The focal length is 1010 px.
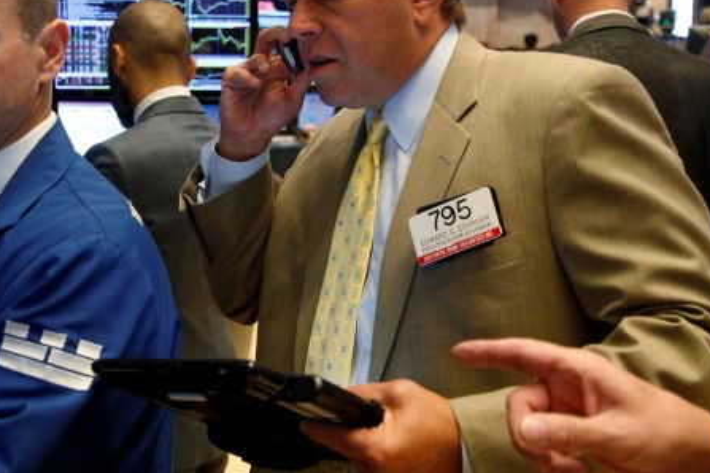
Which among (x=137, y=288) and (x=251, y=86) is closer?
(x=137, y=288)

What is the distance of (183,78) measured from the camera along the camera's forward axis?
3.03 m

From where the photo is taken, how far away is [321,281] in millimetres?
1545

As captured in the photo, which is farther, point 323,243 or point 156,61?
point 156,61

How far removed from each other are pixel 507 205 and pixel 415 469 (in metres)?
0.39

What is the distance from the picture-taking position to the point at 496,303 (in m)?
1.35

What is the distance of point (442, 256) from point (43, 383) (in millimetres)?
540

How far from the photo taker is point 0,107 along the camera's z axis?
148cm

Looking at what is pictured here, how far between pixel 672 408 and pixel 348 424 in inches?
13.9

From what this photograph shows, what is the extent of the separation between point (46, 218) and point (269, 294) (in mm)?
442

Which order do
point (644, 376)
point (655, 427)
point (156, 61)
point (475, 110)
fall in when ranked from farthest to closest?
point (156, 61), point (475, 110), point (644, 376), point (655, 427)

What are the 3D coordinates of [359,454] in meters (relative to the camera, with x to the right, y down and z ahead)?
(0.01, 0.24, 1.12)

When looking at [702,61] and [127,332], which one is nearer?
[127,332]

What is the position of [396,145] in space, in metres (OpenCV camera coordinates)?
(0.06, -0.14, 1.57)

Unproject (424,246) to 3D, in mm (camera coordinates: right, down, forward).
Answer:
(95, 14, 1383)

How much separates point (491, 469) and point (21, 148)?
823 millimetres

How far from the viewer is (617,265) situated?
1289mm

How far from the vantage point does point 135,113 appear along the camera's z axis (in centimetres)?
304

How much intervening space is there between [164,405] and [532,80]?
67 cm

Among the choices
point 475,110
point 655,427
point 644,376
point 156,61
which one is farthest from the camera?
point 156,61

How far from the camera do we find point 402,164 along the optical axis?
60.0 inches

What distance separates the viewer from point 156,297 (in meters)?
1.37

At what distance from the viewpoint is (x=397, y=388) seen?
46.3 inches
